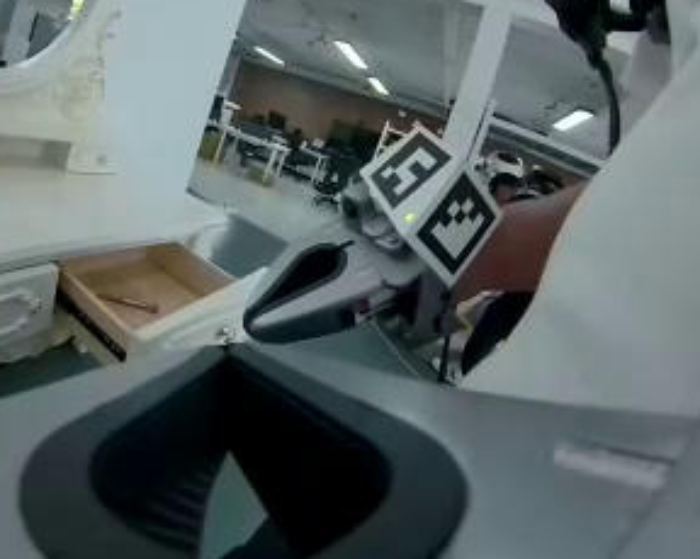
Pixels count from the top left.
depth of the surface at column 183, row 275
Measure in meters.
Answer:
0.767 meters
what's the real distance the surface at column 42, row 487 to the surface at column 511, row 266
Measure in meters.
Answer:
0.312 meters
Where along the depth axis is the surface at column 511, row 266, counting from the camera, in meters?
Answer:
0.302 meters
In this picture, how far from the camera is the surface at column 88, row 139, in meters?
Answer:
0.665 meters
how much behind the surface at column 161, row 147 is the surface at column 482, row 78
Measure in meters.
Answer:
1.832 meters
